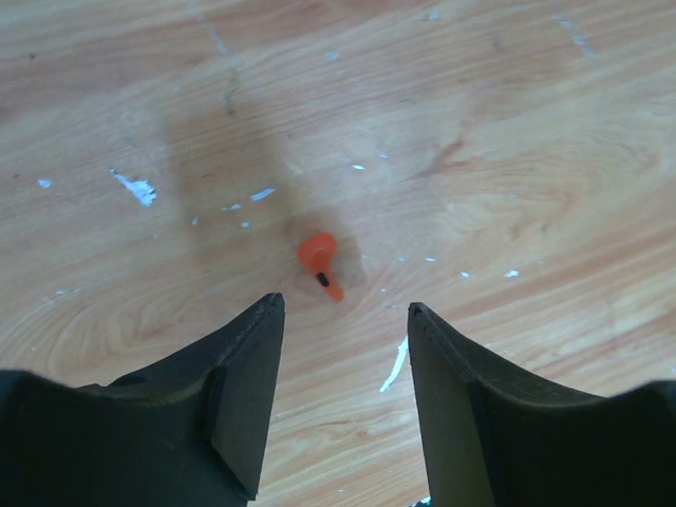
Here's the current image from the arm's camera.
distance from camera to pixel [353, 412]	208 millimetres
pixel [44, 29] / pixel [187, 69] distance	39 millimetres
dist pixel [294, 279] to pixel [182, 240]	46 millimetres
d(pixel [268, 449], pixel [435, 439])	131 millimetres
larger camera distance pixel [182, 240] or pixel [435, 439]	Pixel [182, 240]
